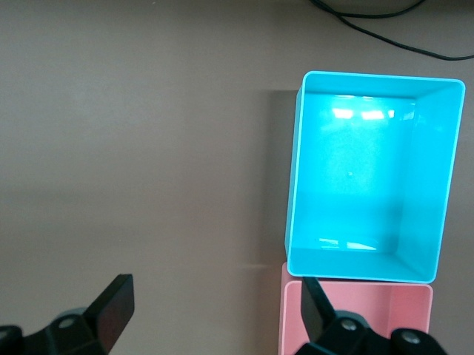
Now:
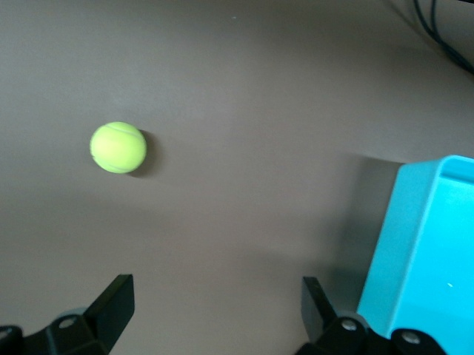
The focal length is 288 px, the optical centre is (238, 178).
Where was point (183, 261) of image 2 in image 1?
[153, 195]
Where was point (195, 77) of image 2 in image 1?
[135, 54]
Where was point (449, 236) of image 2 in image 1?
[344, 139]
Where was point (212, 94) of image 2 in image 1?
[150, 64]
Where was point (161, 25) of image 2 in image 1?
[100, 19]
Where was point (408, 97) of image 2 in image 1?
[294, 40]
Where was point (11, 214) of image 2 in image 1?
[17, 184]
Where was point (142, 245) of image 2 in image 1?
[120, 188]
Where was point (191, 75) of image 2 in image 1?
[131, 53]
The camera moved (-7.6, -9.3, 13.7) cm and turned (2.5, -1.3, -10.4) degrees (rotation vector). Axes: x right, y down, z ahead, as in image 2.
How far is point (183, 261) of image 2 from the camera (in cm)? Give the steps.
In image 1: (153, 195)
Lens distortion: small
With the camera's turn undone = (153, 195) rotated by (-2.5, 1.3, 10.4) degrees = (157, 192)
Disparity in y = 192 - 261 = -69 px
Pixels from centre = 192 - 178 = 14 px
Depth = (focal length × move down - pixels from centre × move ahead) / disparity = (288 × (-9.3) - 14 × 13.7) / (-69) = (-2678.4 - 191.8) / (-69) = -2870.2 / (-69) = 41.6 cm
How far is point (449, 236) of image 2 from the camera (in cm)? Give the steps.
In image 1: (344, 139)
Lens distortion: small
With the camera's turn undone = (344, 139) rotated by (-2.5, 1.3, 10.4) degrees = (355, 172)
Disparity in x = 355 - 449 = -94 px
Pixels from centre = 355 - 238 = 117 px
Depth = (focal length × move right - pixels from centre × move ahead) / disparity = (288 × (-7.6) - 117 × 13.7) / (-94) = (-2188.8 - 1602.9) / (-94) = -3791.7 / (-94) = 40.3 cm
